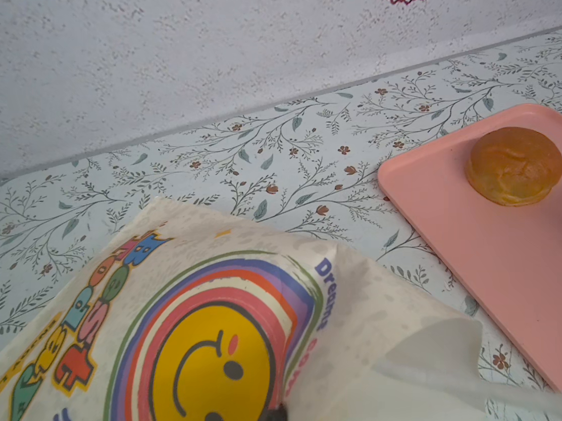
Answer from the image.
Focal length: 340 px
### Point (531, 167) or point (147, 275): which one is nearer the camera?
point (147, 275)

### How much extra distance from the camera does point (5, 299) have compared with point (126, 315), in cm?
23.1 cm

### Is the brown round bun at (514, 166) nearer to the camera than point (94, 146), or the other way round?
the brown round bun at (514, 166)

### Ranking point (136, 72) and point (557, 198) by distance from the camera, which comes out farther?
point (136, 72)

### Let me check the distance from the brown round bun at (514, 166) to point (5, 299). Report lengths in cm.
57.7 cm

